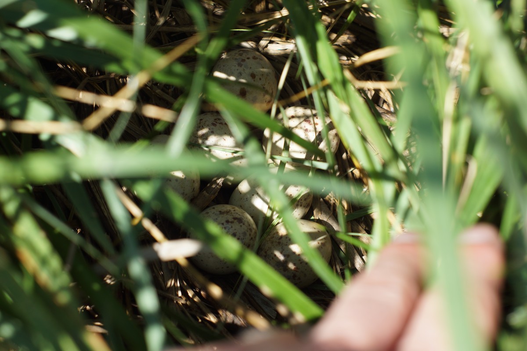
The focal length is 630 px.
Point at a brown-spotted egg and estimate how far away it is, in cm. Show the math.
Pixel: (261, 198)
Opposite edges: (231, 197), (312, 200)
Apparent span = √((312 − 231)² + (200 − 197)²) = 81 px
True span ≈ 4.0 cm
Depth = focal length × true span / apparent span = 630 × 4.0 / 81 = 31.1 cm
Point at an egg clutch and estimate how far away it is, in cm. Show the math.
Pixel: (248, 192)
Opposite edges: (242, 49), (286, 278)
Apparent span = √((286 − 242)² + (278 − 49)²) = 233 px
True span ≈ 11.5 cm
Depth = focal length × true span / apparent span = 630 × 11.5 / 233 = 31.1 cm
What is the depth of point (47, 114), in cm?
20.3
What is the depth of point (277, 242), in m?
0.29
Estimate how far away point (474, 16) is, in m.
0.17
